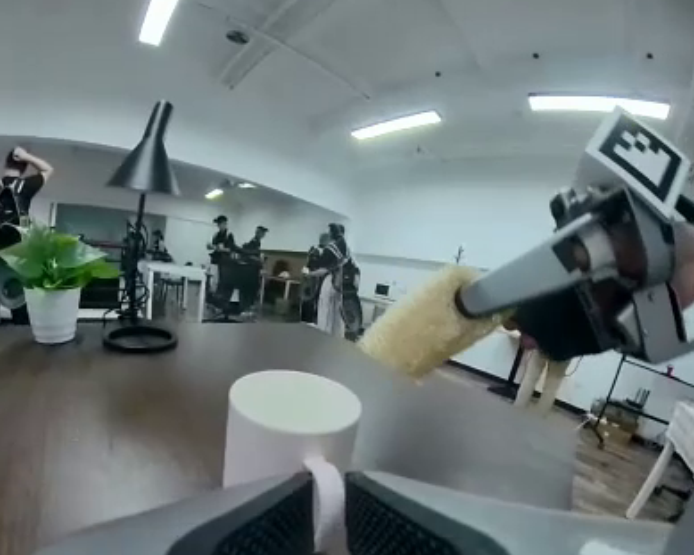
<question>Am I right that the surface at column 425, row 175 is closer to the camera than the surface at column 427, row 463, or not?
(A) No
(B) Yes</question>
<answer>(A) No</answer>
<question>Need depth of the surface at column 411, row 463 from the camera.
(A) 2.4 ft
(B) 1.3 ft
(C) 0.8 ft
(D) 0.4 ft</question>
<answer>(C) 0.8 ft</answer>
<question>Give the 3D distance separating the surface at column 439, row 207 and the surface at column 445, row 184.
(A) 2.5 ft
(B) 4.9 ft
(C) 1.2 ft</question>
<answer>(C) 1.2 ft</answer>
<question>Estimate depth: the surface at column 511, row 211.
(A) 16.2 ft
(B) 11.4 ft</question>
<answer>(B) 11.4 ft</answer>
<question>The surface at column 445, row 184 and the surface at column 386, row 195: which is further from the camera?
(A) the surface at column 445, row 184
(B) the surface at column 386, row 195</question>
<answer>(B) the surface at column 386, row 195</answer>
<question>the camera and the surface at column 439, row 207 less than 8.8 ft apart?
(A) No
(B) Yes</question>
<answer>(A) No</answer>
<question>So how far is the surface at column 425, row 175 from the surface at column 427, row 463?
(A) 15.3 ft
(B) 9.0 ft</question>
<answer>(A) 15.3 ft</answer>
